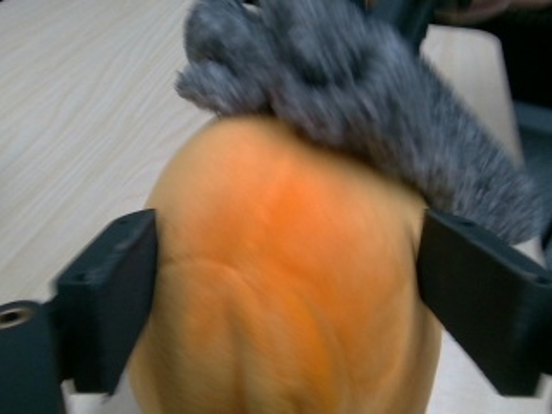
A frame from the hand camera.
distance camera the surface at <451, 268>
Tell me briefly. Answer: Measured from the camera, the surface at <451, 268> is 8.8 cm away.
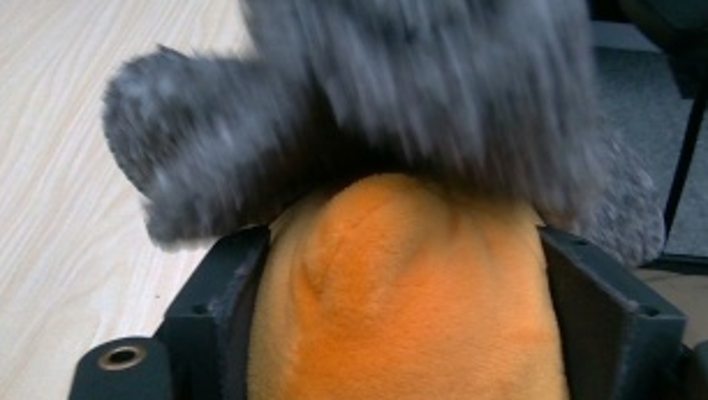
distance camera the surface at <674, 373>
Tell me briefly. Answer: Measured from the camera, the surface at <674, 373> is 7.0 cm away.
